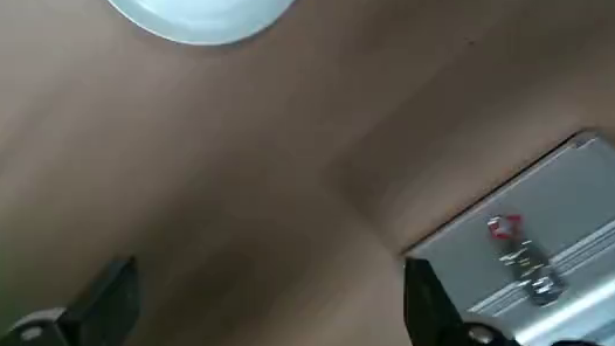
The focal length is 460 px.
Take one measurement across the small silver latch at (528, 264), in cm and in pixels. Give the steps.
Real span ≈ 9.6 cm
Endpoints: (496, 216), (553, 302)
Span in pixels = √((553 − 496)² + (302 − 216)²) = 103 px
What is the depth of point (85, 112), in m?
0.425
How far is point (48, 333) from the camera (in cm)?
9.6
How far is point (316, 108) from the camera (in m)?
0.435
